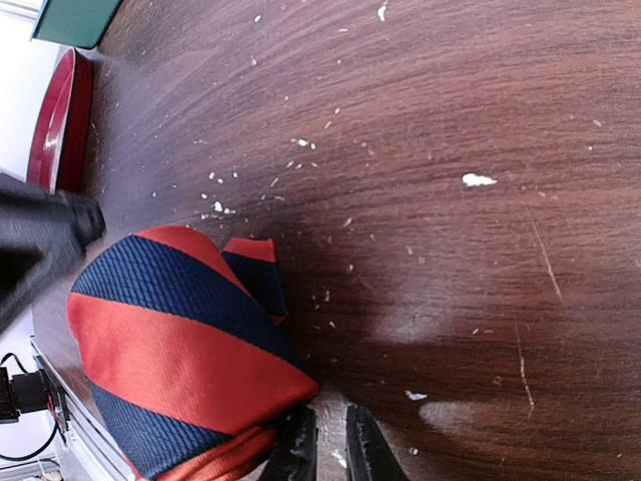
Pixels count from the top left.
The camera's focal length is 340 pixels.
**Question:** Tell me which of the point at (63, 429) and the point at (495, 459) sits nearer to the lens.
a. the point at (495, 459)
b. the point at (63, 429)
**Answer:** a

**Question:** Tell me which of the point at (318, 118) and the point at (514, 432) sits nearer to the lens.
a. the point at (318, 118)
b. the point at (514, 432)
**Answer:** b

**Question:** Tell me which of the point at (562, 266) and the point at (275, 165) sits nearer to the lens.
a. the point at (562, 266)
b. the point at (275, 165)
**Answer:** a

